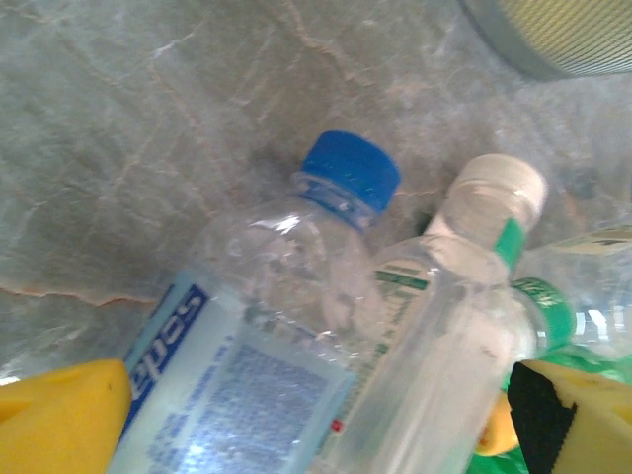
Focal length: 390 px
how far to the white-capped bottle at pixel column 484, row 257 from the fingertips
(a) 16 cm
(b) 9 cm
b
